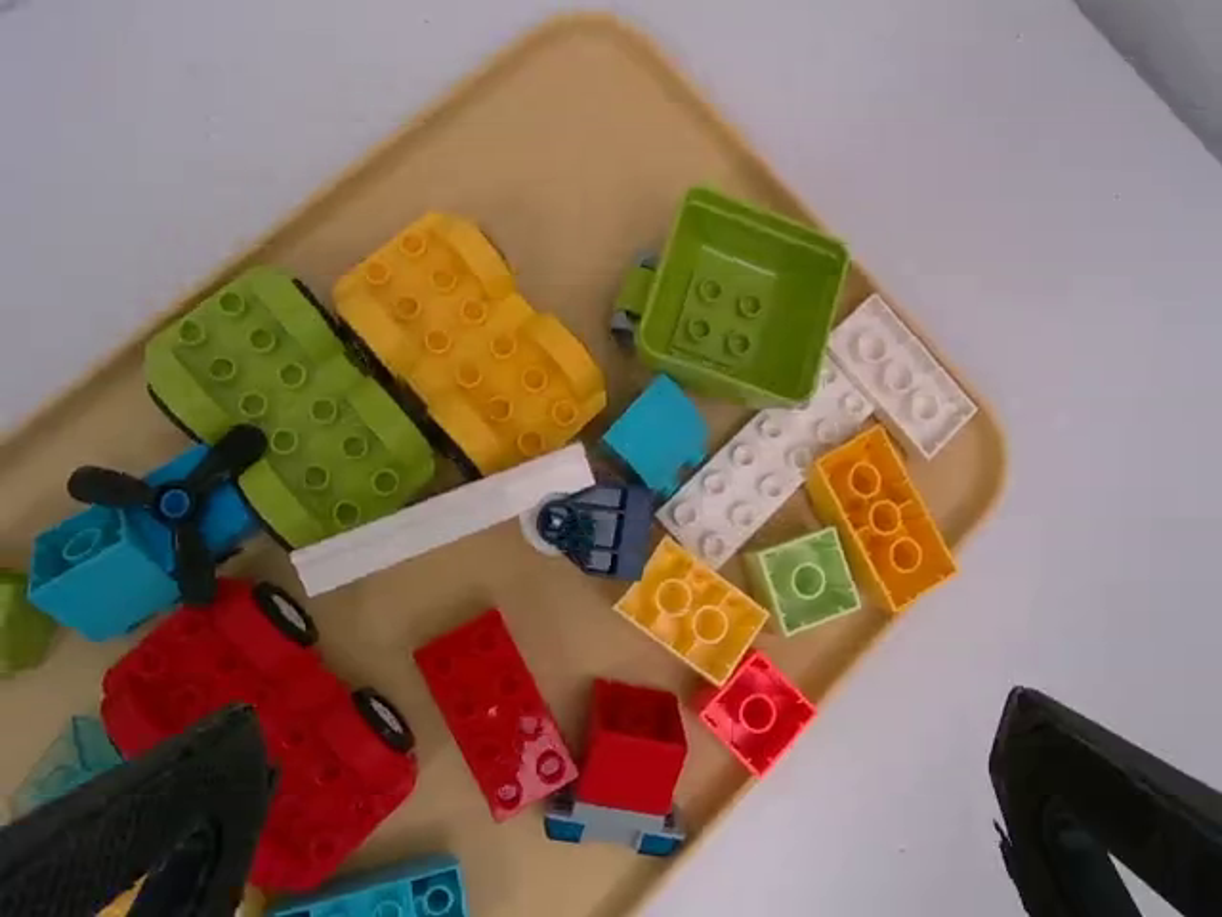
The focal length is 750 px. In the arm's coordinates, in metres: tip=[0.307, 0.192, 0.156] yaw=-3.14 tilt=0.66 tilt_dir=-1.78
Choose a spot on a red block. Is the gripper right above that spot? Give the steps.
Red block: pixel (478, 677)
Where the gripper would land: (550, 650)
Gap right in the image ≈ -0.026 m
Gap up in the image ≈ -0.007 m
Image right, in the arm's axes = (cos(yaw), sin(yaw)) = (cos(-3.14), sin(-3.14)) = (-1.000, -0.002)
Image up, in the arm's axes = (-sin(yaw), cos(yaw)) = (0.002, -1.000)
Move = gap right × image right + gap up × image up = -0.026 × (-1.000, -0.002) + (-0.007) × (0.002, -1.000) = (0.026, 0.007) m
Goal = tip + move = (0.307, 0.192) + (0.026, 0.007) = (0.333, 0.199) m
Length of the move = √(0.026² + 0.007²) = 0.027 m
Lined up (within 0.02 m)? 0.027 ≥ 0.02, so no
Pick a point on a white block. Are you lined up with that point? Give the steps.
White block: pixel (472, 507)
Where the gripper would land: (550, 650)
Gap right in the image ≈ -0.028 m
Gap up in the image ≈ 0.047 m
Image right, in the arm's axes = (cos(yaw), sin(yaw)) = (cos(-3.14), sin(-3.14)) = (-1.000, -0.002)
Image up, in the arm's axes = (-sin(yaw), cos(yaw)) = (0.002, -1.000)
Move = gap right × image right + gap up × image up = -0.028 × (-1.000, -0.002) + 0.047 × (0.002, -1.000) = (0.028, -0.047) m
Goal = tip + move = (0.307, 0.192) + (0.028, -0.047) = (0.335, 0.145) m
Length of the move = √(0.028² + (-0.047)²) = 0.055 m
Lined up (within 0.02 m)? 0.055 ≥ 0.02, so no
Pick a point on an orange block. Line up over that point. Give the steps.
Orange block: pixel (860, 486)
Where the gripper would land: (550, 650)
Gap right in the image ≈ 0.117 m
Gap up in the image ≈ 0.061 m
Image right, in the arm's axes = (cos(yaw), sin(yaw)) = (cos(-3.14), sin(-3.14)) = (-1.000, -0.002)
Image up, in the arm's axes = (-sin(yaw), cos(yaw)) = (0.002, -1.000)
Move = gap right × image right + gap up × image up = 0.117 × (-1.000, -0.002) + 0.061 × (0.002, -1.000) = (-0.117, -0.061) m
Goal = tip + move = (0.307, 0.192) + (-0.117, -0.061) = (0.190, 0.131) m
Length of the move = √((-0.117)² + (-0.061)²) = 0.132 m
Lined up before the move (within 0.02 m)? 0.132 ≥ 0.02, so no
